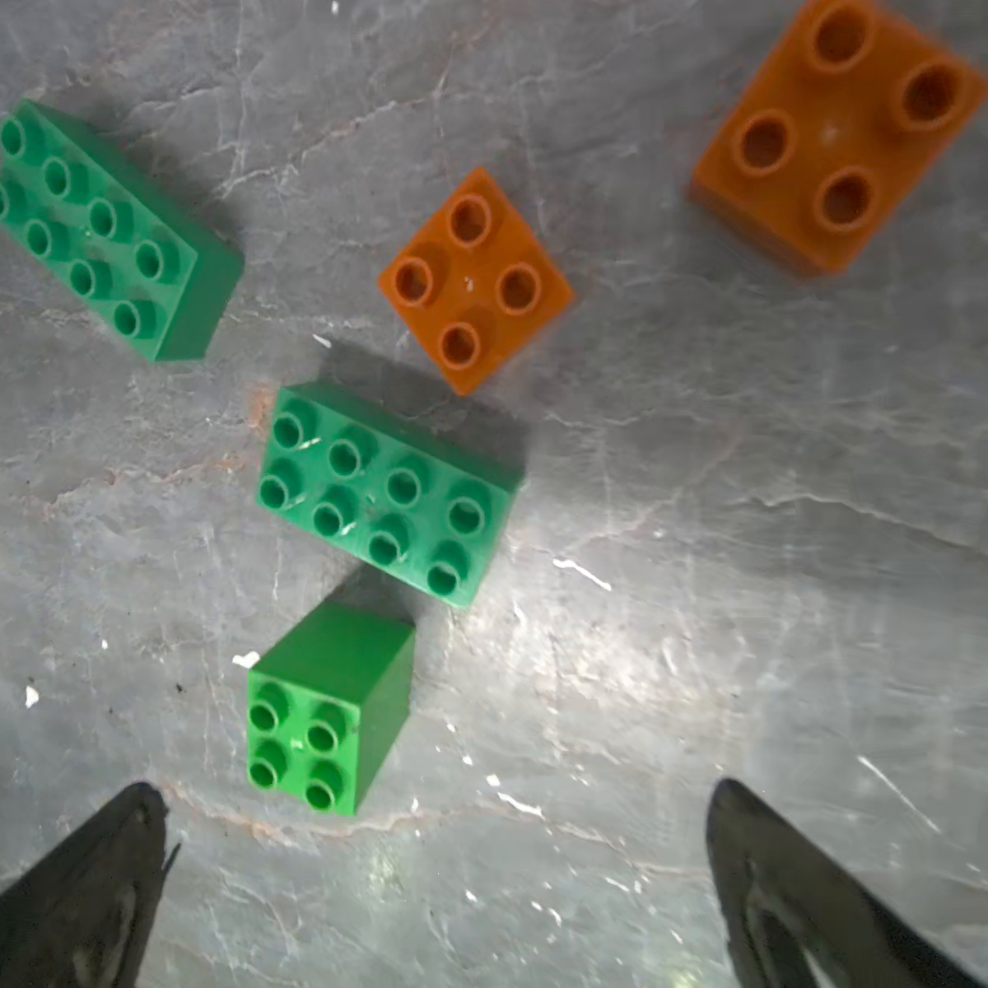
**Question:** Would you say the dark green oblong lego brick at (153, 272) is less than 7 cm from the gripper's fingertips? Yes or no?
**Answer:** No

**Question:** From the wrist camera, does the small lighter green brick at (329, 684) show up left or right of the gripper?
**Answer:** Left

**Question:** Along the approach vector, what's the offset from the TCP to the small lighter green brick at (329, 684)? [centimetres]
**Answer:** About 4.0 cm

